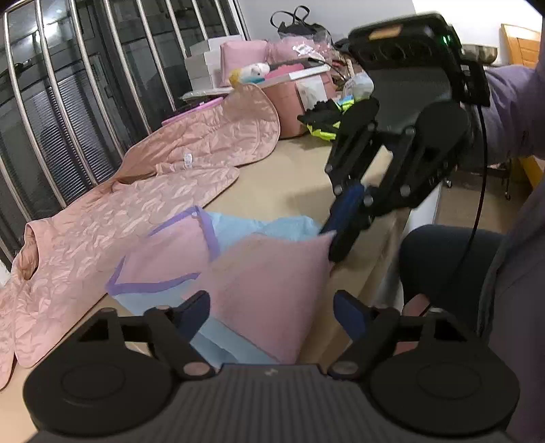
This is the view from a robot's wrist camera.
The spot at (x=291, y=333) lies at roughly 14.4 centimetres from the camera.
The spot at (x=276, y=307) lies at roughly 14.9 centimetres from the camera.
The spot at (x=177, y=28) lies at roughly 71.9 centimetres from the camera.
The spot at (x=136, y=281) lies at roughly 26.4 centimetres from the camera.
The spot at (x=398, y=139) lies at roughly 16.5 centimetres from the camera.
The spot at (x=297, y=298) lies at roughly 15.2 centimetres from the camera.
